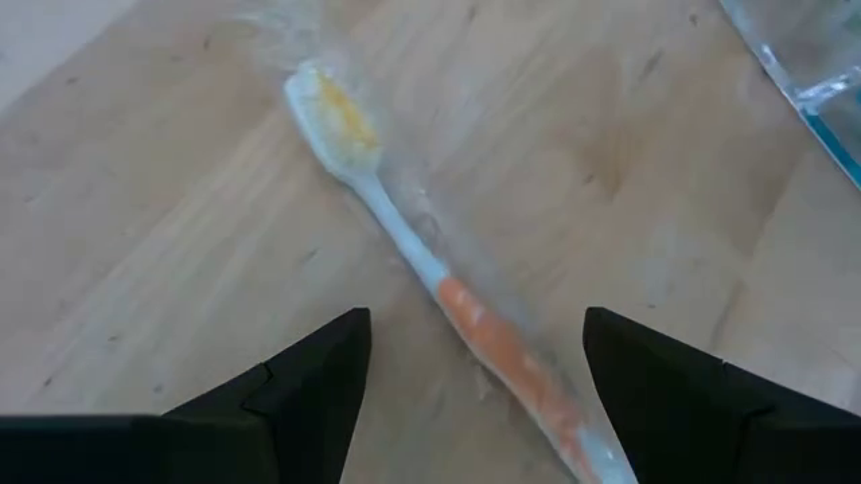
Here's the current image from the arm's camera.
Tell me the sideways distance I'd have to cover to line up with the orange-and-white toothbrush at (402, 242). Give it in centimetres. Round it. Left by 2 cm.
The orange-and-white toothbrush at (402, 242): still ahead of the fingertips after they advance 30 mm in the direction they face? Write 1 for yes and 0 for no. 0
